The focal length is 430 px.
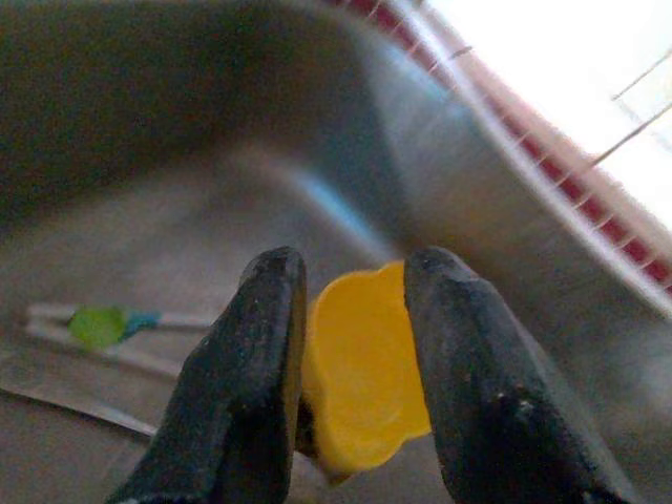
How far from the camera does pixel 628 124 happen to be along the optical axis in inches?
11.82

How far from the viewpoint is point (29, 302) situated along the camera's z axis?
22.2 centimetres

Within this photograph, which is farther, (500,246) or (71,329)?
(500,246)

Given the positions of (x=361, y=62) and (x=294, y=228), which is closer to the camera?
(x=361, y=62)

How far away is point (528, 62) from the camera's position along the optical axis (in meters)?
0.315

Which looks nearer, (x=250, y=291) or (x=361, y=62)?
(x=250, y=291)

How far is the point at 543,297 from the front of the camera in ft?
0.926

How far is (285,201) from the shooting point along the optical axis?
0.327 meters

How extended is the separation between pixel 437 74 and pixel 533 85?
100 millimetres

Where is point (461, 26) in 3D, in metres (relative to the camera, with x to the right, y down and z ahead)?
(0.099, -0.171, 0.327)

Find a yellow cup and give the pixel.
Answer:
[362, 368]

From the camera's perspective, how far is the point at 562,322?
0.283m

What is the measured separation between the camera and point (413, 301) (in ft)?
0.287

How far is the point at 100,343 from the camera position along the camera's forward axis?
0.229 meters

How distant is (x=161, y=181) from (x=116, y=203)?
0.106 feet

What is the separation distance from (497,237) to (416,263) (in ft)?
0.703

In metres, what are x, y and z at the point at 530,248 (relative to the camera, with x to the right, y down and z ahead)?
(0.128, 0.003, 0.273)

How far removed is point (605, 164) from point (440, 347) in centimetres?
32.0
